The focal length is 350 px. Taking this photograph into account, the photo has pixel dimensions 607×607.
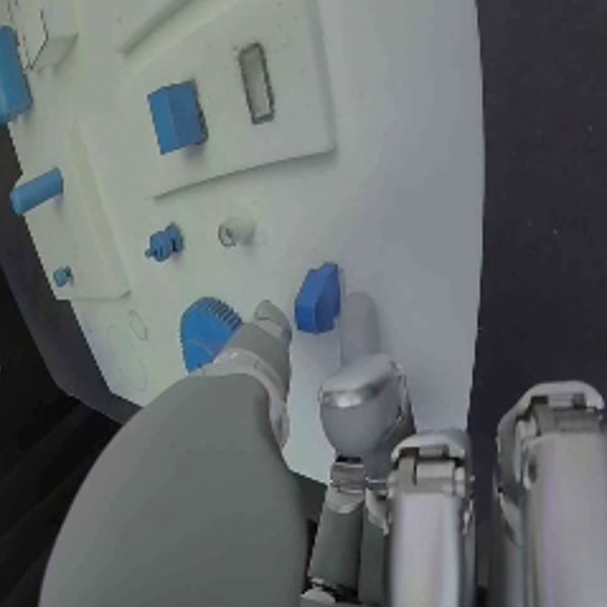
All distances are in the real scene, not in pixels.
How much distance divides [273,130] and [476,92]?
0.074 metres

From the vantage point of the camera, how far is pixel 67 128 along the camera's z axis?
203 millimetres

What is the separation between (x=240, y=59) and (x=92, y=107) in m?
0.126

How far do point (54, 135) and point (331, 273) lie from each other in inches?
9.48

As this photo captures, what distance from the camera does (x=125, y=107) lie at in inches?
6.65

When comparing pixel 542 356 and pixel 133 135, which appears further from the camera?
pixel 133 135

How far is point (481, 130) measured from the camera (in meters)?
0.102

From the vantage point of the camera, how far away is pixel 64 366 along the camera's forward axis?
45.5cm

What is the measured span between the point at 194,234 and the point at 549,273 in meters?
0.169

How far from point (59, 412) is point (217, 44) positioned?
1.075 meters

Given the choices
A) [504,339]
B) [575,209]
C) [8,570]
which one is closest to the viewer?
[575,209]

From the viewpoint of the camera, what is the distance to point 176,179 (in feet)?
0.554

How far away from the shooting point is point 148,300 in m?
0.240

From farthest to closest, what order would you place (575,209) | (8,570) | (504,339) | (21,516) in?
1. (21,516)
2. (8,570)
3. (504,339)
4. (575,209)

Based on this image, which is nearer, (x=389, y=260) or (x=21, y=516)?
(x=389, y=260)

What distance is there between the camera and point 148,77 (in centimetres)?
15.4

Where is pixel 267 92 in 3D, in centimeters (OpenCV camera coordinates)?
(-1.3, -6.5, 12.7)

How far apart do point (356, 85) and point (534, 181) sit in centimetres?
6.5

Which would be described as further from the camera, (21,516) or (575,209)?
(21,516)

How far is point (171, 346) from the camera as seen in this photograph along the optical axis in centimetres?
24.9

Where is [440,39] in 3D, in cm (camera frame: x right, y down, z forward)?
(4.3, -7.0, 9.7)

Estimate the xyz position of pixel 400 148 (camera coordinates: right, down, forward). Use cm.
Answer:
(3.3, -4.5, 11.8)

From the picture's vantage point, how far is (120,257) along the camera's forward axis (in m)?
0.235
